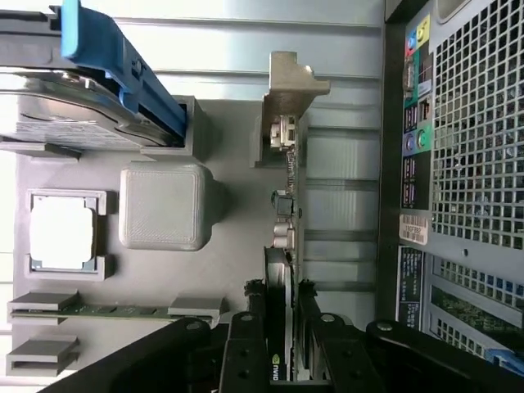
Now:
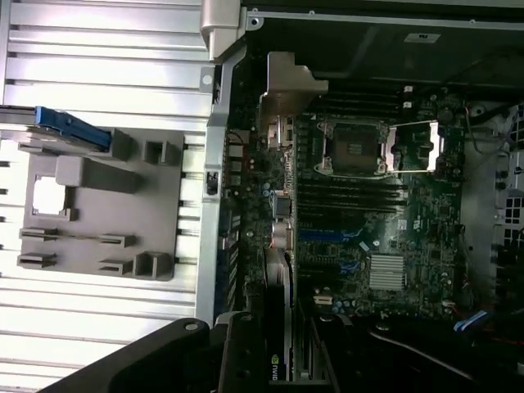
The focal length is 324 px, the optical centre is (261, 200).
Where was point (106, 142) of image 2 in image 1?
[180, 126]
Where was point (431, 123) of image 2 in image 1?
out of view
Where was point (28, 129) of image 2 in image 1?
[31, 86]
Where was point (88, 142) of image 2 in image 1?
[159, 125]
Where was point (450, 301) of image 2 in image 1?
out of view
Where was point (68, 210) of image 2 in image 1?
[100, 259]
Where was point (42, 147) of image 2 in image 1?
[44, 142]
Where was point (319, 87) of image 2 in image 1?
moved
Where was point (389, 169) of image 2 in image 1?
out of view
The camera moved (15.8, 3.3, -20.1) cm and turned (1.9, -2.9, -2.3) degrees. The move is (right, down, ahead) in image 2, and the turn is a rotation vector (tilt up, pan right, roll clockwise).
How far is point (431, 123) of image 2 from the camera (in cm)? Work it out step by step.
Same point in image 1: out of view, so can't triangulate
Estimated depth ~ 37.3 cm
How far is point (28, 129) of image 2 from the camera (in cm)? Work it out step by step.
Same point in image 1: (31, 86)
Lens distortion: small
With the camera's turn undone = (31, 86) rotated by (-1.9, 2.9, 2.3) degrees = (61, 93)
Shift in y = 93 - 129 = -36 px
Pixels from centre = 93 - 200 = -107 px
Depth = (focal length * move down - pixels from centre * move ahead) / shift = (324 * 3.3 - (-107) * (-20.1)) / (-36) = (1069.2 - 2150.7) / (-36) = -1081.5 / (-36) = 30.0 cm
